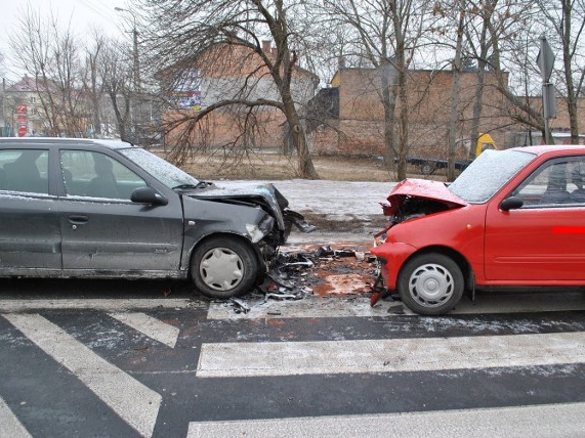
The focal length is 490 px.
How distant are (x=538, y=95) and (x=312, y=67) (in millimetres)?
10225

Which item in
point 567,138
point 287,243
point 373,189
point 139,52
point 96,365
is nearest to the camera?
point 96,365

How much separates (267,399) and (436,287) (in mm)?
2161

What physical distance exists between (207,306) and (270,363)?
144 cm

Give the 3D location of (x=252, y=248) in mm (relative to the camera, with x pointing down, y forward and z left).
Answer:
(302, 5066, 413)

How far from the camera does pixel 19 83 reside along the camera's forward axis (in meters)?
26.9

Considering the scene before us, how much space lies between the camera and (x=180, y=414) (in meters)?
2.98

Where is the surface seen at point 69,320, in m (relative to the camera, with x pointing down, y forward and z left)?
(0.93, 4.48, 2.03)

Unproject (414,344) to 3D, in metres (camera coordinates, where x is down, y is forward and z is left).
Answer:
(1.04, 4.02, -1.01)

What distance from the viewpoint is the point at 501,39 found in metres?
16.8

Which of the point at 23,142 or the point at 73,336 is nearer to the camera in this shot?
the point at 73,336

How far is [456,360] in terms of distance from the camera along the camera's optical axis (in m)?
3.72

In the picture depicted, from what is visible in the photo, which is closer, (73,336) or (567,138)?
(73,336)

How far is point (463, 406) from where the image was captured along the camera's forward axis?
10.1ft

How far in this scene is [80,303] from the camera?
4956 millimetres

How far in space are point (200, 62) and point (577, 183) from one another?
1495 cm

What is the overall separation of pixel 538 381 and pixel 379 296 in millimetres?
1796

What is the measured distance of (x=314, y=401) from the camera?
314cm

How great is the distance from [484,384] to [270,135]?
20.7m

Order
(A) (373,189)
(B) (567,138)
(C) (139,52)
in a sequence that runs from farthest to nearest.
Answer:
(B) (567,138) → (C) (139,52) → (A) (373,189)

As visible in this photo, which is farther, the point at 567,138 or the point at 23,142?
the point at 567,138

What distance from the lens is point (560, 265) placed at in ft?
14.9

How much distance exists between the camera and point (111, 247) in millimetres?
4955
